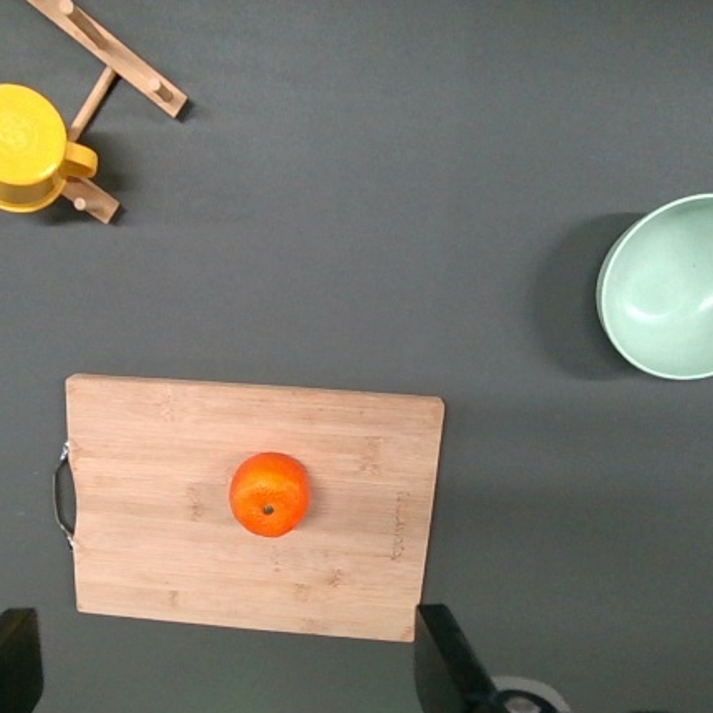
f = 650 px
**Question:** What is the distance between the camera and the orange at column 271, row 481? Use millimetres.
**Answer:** Approx. 521 mm.

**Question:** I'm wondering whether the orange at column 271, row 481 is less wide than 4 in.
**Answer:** Yep.

